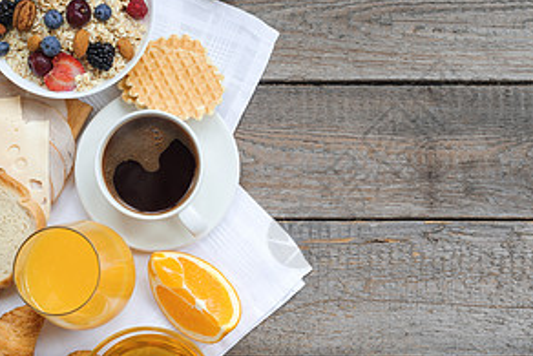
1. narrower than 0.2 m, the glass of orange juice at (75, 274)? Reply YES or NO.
YES
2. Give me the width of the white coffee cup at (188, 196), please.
It measures about 0.091 m.
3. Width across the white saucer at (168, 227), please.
It's about 0.144 m across.
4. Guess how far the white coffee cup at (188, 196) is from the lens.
Around 1.027 m.
